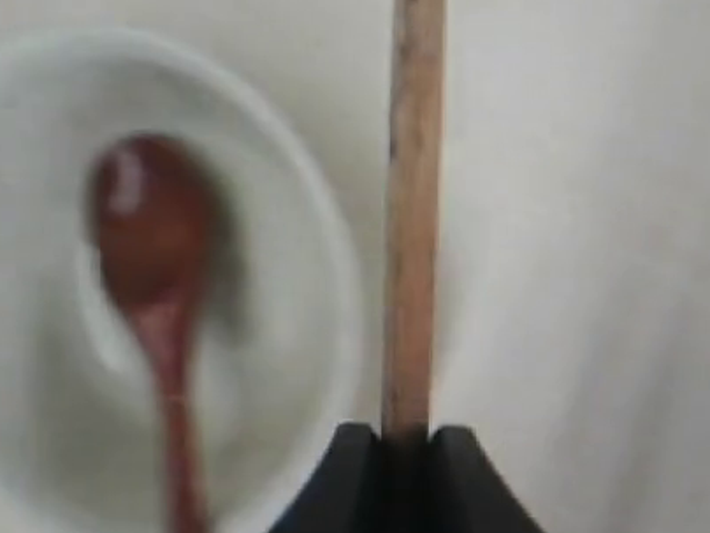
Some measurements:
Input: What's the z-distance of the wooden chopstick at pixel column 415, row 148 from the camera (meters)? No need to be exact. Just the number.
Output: 0.11
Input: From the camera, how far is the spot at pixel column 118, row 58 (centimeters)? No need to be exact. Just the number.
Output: 22
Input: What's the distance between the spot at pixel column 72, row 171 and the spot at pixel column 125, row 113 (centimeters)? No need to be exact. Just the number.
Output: 3
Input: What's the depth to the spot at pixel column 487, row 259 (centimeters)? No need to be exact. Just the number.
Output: 24
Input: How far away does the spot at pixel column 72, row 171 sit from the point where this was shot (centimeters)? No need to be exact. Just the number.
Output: 26
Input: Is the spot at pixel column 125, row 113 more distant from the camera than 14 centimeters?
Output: yes
